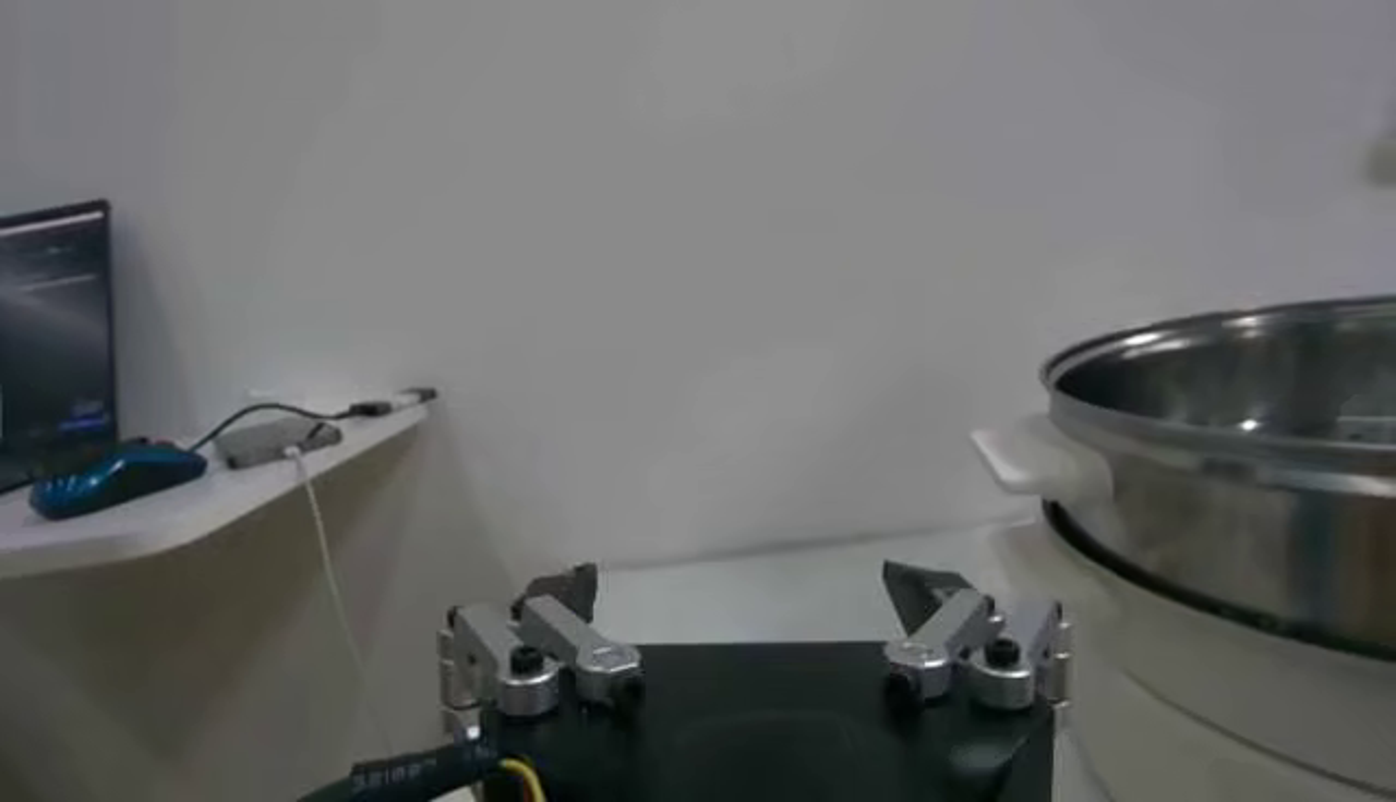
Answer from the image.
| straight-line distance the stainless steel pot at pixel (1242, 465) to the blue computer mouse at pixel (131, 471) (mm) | 618 |
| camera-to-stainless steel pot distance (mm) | 248 |
